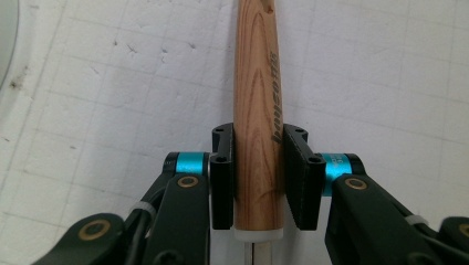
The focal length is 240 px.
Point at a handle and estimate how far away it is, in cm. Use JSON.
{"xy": [257, 99], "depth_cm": 8.3}
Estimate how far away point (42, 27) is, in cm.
11.9
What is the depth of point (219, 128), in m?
0.090
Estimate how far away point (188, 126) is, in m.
0.113
